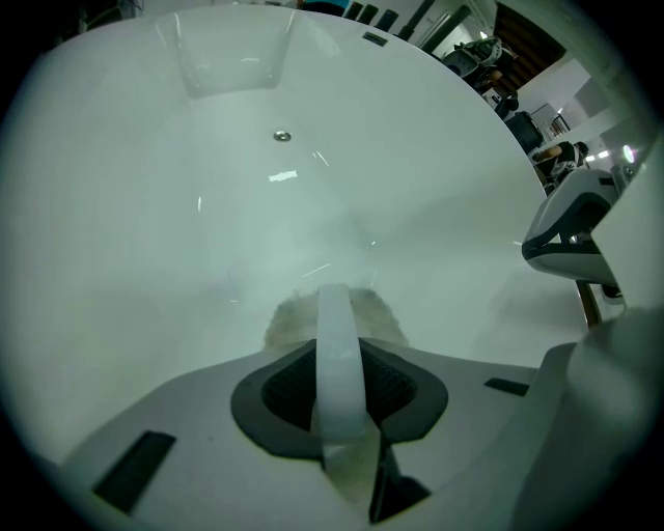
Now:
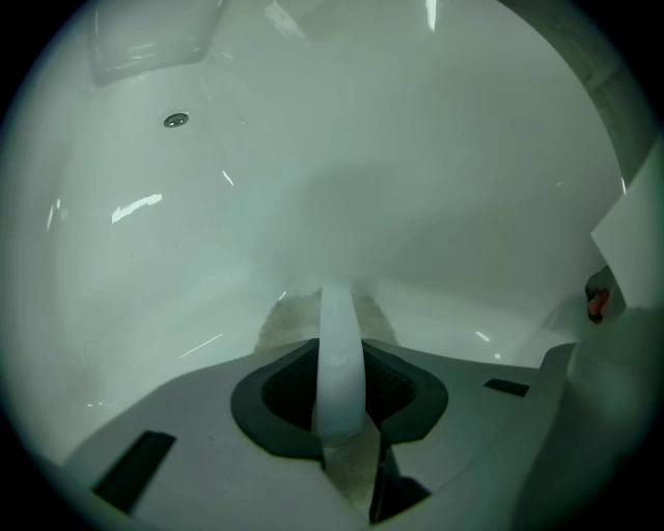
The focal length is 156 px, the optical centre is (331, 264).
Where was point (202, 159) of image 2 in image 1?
[314, 166]
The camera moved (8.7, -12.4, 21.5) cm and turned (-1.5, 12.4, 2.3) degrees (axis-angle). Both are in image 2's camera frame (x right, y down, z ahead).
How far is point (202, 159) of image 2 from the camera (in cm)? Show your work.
Match in image 1: (314, 166)
Lens distortion: too large to triangulate
Depth by eye ≈ 22.5 cm
